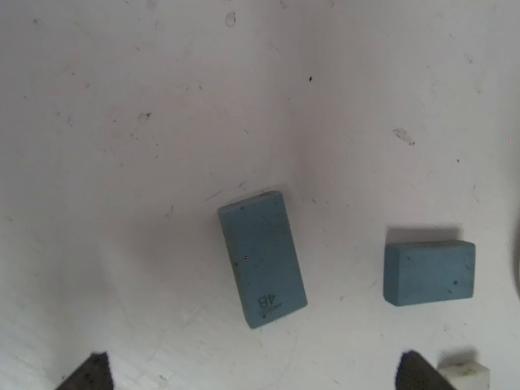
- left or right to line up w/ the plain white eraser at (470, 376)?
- right
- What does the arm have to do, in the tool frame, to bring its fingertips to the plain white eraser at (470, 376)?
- 4.2 inches to the right, 2.5 inches down and 1.6 inches forward
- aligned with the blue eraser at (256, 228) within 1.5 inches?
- yes
